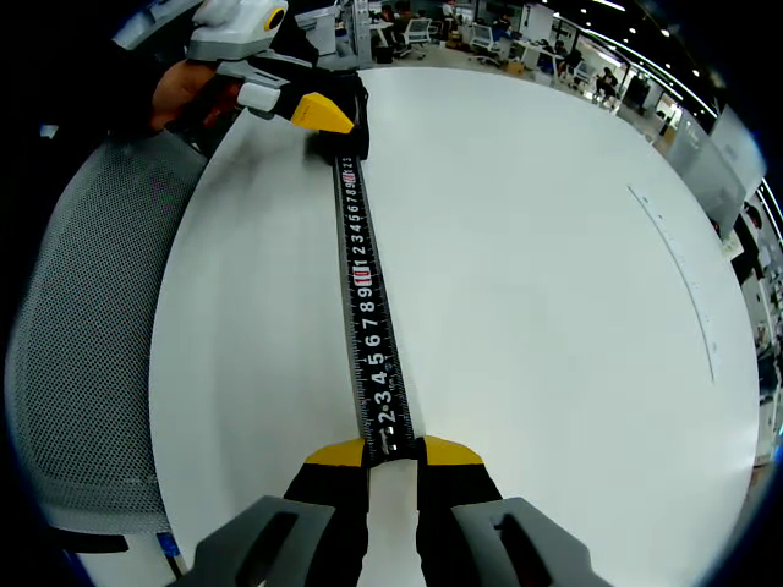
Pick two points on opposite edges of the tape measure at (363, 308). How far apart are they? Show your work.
Real size ≈ 2.2 cm
Endpoints: (346, 312), (388, 304)
Size in the image = √((388 − 346)² + (312 − 304)²) = 43 px
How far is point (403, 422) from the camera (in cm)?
11.2
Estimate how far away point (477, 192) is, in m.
0.19
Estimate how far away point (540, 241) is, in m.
0.18
